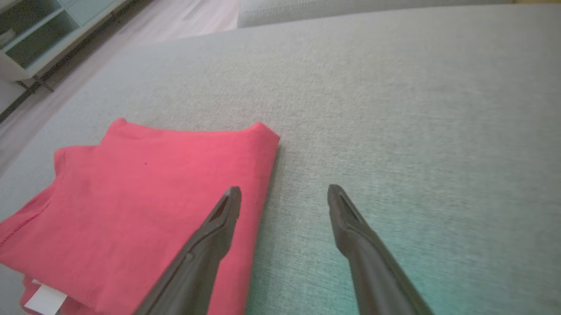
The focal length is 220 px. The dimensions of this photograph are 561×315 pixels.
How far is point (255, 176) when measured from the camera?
0.143 metres

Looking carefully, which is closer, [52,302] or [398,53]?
[52,302]

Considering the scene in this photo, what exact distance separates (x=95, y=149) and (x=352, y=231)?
0.239 meters

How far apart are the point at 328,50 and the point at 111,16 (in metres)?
2.614

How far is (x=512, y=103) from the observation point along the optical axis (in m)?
0.141

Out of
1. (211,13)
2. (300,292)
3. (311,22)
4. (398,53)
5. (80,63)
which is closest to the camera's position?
(300,292)

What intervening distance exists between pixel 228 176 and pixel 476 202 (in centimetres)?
14.9

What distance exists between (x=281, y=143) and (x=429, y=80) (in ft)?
0.423

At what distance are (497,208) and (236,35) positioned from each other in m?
0.360

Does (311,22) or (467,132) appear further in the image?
(311,22)

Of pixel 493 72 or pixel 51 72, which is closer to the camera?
pixel 493 72

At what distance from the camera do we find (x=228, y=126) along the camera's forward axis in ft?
0.671

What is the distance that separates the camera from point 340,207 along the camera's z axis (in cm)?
9.1

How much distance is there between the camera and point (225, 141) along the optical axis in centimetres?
15.8

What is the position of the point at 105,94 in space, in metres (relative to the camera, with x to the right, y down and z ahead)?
(-0.279, -0.129, 0.334)

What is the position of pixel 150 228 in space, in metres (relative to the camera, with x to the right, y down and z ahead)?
(-0.086, 0.035, 0.141)

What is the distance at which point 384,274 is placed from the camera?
0.204ft

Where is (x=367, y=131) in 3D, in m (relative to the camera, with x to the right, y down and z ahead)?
(0.064, -0.032, 0.160)

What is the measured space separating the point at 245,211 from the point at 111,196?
109mm

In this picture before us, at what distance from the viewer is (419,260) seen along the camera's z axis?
114 millimetres

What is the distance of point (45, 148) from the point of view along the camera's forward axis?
0.304m

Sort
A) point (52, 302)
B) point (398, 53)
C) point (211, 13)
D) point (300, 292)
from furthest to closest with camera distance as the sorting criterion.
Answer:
point (211, 13) > point (398, 53) > point (52, 302) > point (300, 292)

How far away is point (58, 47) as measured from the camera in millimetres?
1495
